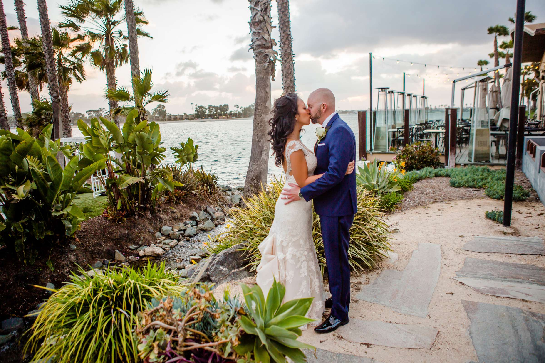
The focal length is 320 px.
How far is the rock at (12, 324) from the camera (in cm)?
422.7
